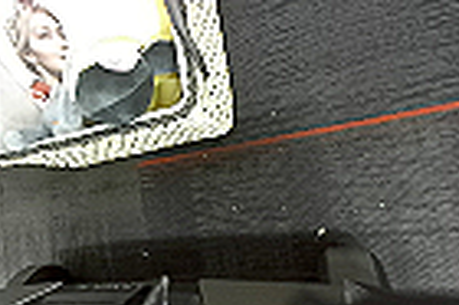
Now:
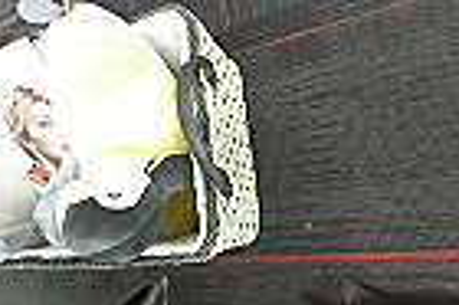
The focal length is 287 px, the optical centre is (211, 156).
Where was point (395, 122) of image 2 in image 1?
[342, 20]
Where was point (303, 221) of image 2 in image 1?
[270, 110]
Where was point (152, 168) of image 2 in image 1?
[144, 50]
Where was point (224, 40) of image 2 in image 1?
out of view
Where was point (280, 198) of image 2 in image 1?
[250, 95]
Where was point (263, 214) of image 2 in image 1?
[237, 110]
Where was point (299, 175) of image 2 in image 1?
[266, 74]
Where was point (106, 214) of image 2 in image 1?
[110, 75]
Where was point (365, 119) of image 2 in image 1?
[317, 21]
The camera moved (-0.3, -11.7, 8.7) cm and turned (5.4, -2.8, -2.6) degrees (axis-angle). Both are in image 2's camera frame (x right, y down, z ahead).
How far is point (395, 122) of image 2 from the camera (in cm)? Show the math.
Match in image 1: (342, 20)
Lens distortion: small
Without the rotation = (342, 20) rotated by (-5.4, 2.8, 2.6) degrees = (359, 55)
Shift in y = 55 - 122 = -67 px
Pixels from centre = 55 - 156 = -101 px
Depth = (focal length * move down - pixels from centre * move ahead) / shift = (287 * (-11.7) - (-101) * 8.7) / (-67) = (-3357.9 - (-878.7)) / (-67) = -2479.2 / (-67) = 37.0 cm
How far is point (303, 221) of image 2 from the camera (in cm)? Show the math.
Match in image 1: (270, 110)
Lens distortion: small
Without the rotation = (270, 110) rotated by (-5.4, 2.8, 2.6) degrees = (286, 140)
Shift in y = 140 - 221 = -81 px
Pixels from centre = 140 - 156 = -16 px
Depth = (focal length * move down - pixels from centre * move ahead) / shift = (287 * (-11.7) - (-16) * 8.7) / (-81) = (-3357.9 - (-139.2)) / (-81) = -3218.7 / (-81) = 39.7 cm
